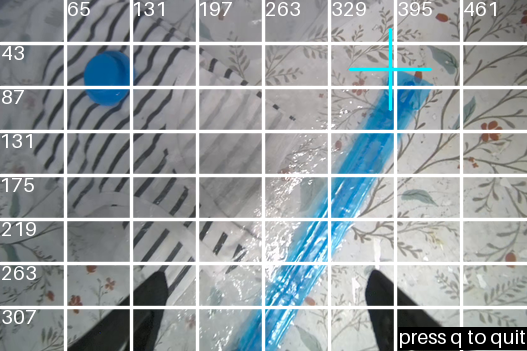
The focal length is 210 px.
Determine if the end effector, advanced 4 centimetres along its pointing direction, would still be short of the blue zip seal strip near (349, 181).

Yes.

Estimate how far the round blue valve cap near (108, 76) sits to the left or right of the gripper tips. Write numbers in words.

Left fifteen centimetres.

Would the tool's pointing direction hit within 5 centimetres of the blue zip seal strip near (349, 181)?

No.

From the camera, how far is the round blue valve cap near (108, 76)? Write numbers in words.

Twenty centimetres.

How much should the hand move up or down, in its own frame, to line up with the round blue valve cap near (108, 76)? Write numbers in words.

Up six centimetres.

